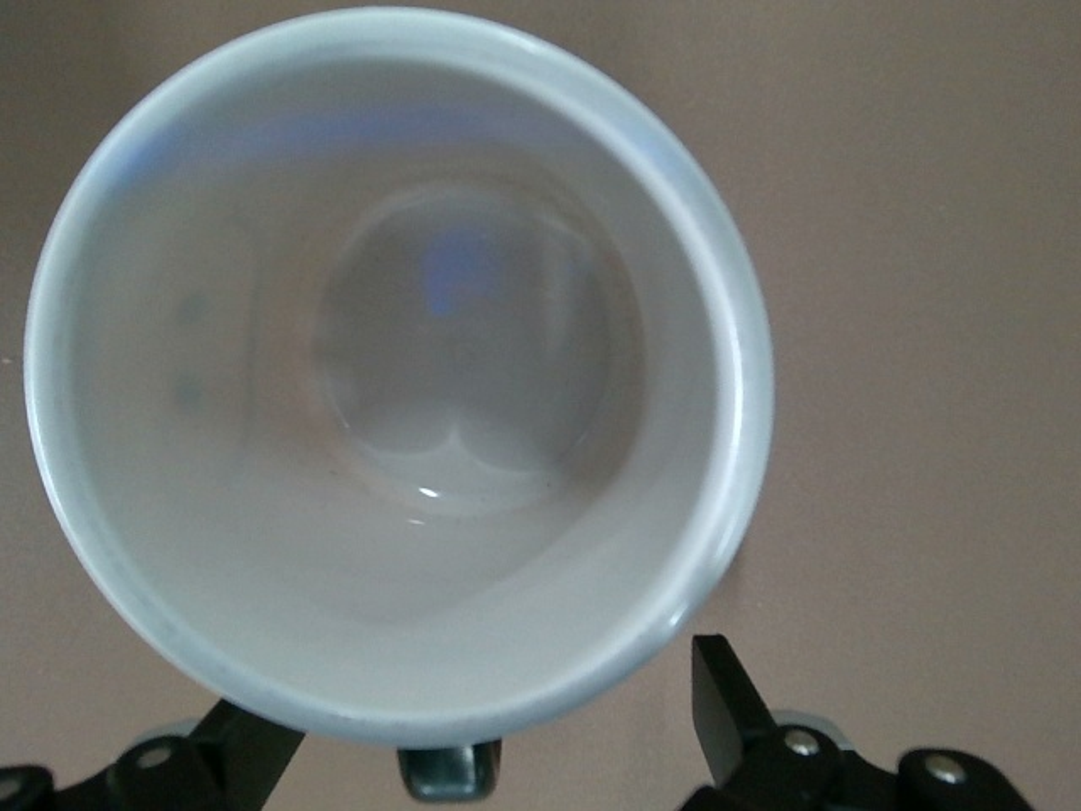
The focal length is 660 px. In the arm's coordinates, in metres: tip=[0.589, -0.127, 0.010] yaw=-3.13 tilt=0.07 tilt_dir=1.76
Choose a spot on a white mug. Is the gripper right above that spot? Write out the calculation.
White mug: pixel (396, 372)
Where the gripper would land: (501, 646)
Error right in the image ≈ -0.025 m
Error up in the image ≈ 0.068 m
Image right, in the arm's axes = (cos(yaw), sin(yaw)) = (cos(-3.13), sin(-3.13)) = (-1.000, -0.012)
Image up, in the arm's axes = (-sin(yaw), cos(yaw)) = (0.012, -1.000)
Move = error right × image right + error up × image up = -0.025 × (-1.000, -0.012) + 0.068 × (0.012, -1.000) = (0.026, -0.068) m
Goal = tip + move = (0.589, -0.127) + (0.026, -0.068) = (0.615, -0.195) m
Length of the move = √(0.026² + (-0.068)²) = 0.073 m
Lined up (within 0.02 m)? 0.073 ≥ 0.02, so no
